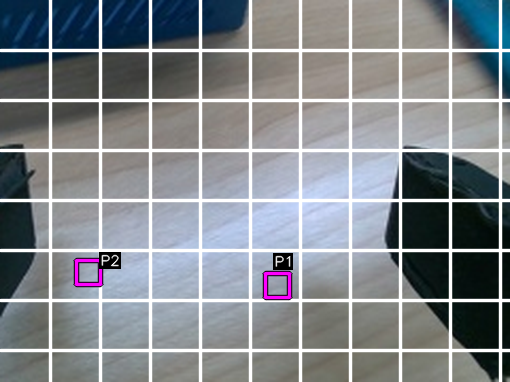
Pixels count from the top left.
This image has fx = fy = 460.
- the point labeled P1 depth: 120 mm
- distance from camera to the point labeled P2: 111 mm
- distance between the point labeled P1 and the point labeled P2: 48 mm
